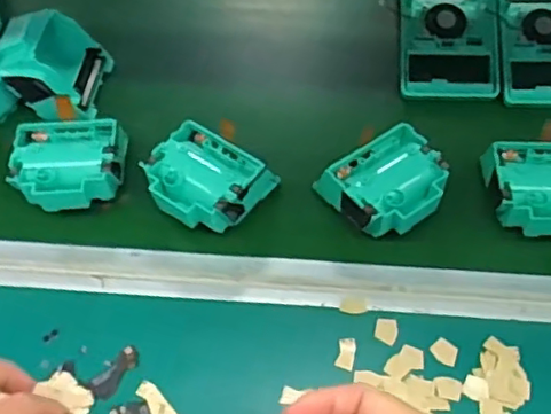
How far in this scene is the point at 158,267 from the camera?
1.593 feet

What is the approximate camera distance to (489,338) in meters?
0.442

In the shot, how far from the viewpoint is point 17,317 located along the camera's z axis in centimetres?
46.6

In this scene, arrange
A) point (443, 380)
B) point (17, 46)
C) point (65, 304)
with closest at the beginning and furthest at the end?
point (443, 380)
point (65, 304)
point (17, 46)

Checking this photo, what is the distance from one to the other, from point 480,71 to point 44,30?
1.163 feet

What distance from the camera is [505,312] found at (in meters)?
0.449

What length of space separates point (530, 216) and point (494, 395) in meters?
0.122

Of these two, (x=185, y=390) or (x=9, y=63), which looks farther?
(x=9, y=63)

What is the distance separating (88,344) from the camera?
0.451 m

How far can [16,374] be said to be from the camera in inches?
15.40

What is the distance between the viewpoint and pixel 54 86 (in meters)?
0.561

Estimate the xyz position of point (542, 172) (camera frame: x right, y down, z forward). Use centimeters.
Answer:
(18.6, -2.4, 47.5)

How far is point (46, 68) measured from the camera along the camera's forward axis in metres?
0.542

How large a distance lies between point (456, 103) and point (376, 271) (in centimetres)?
18.4

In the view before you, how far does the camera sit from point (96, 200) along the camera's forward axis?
51.7 cm

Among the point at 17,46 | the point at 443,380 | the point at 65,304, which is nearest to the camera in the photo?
the point at 443,380

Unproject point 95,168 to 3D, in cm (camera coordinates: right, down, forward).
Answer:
(-13.0, -2.8, 50.1)

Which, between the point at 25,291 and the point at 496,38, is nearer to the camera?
the point at 25,291

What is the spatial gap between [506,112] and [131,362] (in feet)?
1.177

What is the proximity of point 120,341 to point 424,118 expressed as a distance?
29.4cm

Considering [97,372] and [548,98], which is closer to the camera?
[97,372]

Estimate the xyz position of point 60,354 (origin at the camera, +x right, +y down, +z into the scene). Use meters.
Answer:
(-0.140, 0.096, 0.446)

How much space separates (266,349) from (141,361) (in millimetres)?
81
